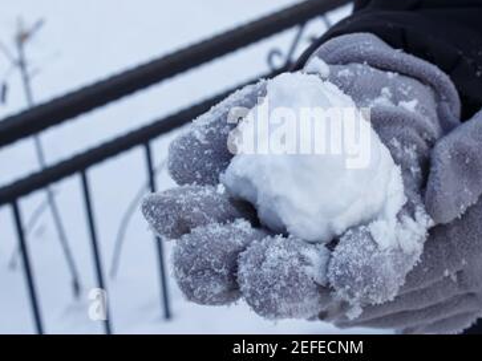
<question>For a 4 centimetres opening, is the snowball @ (312, 161) narrow enough? True or false?</question>
<answer>false</answer>
<question>In this picture, how far from the camera is the gray glove @ (288, 260)?</question>
<answer>69 centimetres</answer>
